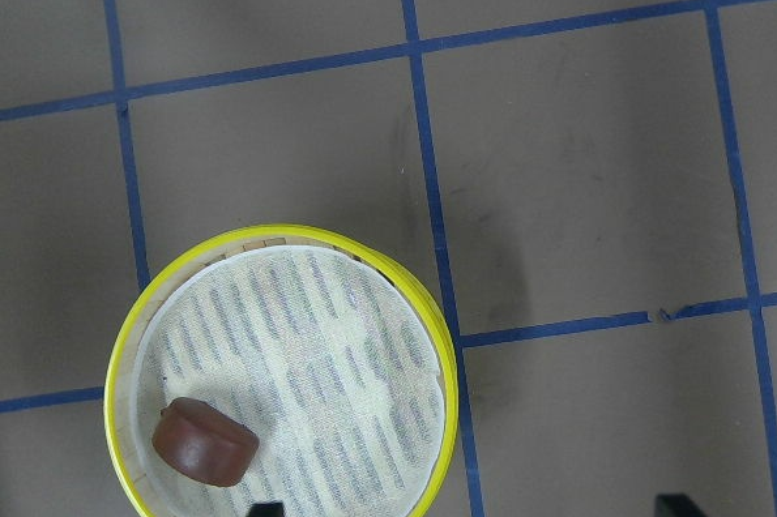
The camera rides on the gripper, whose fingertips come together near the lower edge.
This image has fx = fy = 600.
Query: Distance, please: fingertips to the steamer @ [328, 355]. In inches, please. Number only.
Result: 10.0
